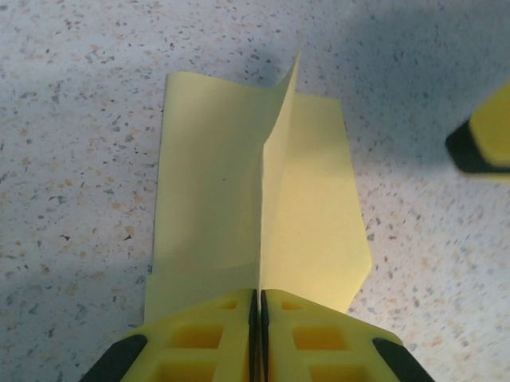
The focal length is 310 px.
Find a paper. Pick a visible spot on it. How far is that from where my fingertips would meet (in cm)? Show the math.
Where the fingertips would meet: at (259, 304), depth ≈ 9.3 cm
Paper: at (257, 206), depth ≈ 13.6 cm
Forward = object depth - fingertip depth = 13.6 - 9.3 = 4.3 cm
Right of the fingertips ≈ 0.0 cm
Down from the fingertips ≈ -2.7 cm
Distance = sqrt(forward^2 + right^2 + down^2) = sqrt(4.3^2 + 0.0^2 + (-2.7)^2) = 5.1 cm
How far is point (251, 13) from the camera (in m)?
0.185
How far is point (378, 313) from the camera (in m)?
0.133
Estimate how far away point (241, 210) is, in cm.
13.5
